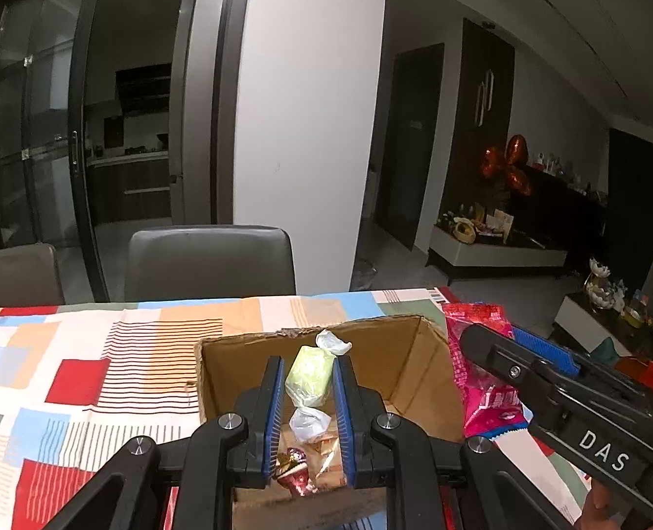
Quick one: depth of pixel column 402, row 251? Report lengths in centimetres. 288.2 cm
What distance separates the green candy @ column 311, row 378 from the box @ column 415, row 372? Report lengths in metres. 0.248 m
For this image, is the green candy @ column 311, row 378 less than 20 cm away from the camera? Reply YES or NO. YES
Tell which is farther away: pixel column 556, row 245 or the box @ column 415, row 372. Pixel column 556, row 245
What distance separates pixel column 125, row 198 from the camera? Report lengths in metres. 2.660 m
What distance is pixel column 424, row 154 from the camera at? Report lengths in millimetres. 2624 mm
